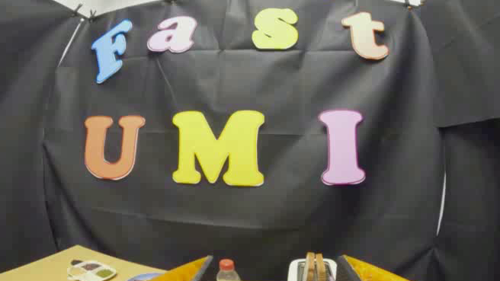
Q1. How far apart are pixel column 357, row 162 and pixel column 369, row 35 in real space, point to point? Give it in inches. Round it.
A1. Best guess: 25 inches.

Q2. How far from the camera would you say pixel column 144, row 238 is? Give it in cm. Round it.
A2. 86 centimeters.

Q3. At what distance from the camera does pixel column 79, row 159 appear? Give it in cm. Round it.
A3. The depth is 93 centimeters.

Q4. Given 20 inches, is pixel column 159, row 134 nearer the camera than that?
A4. No.

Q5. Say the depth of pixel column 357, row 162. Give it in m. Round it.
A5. 0.83 meters from the camera.

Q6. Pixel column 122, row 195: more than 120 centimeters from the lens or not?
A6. No.

